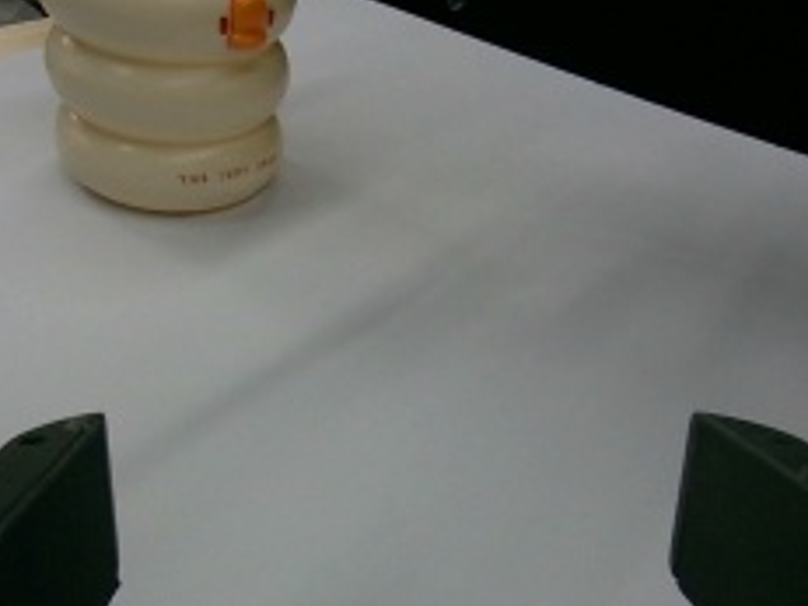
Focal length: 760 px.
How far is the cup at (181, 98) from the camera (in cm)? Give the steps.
Real size ≈ 9.2 cm
Opposite edges: (57, 98), (281, 98)
Size in the image = 281 − 57 = 224 px
Distance = focal length × real size ÷ size in the image = 760 × 9.2 ÷ 224 = 31.2 cm
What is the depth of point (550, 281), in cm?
33.6
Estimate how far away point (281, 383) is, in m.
0.267
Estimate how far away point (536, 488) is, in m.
0.246
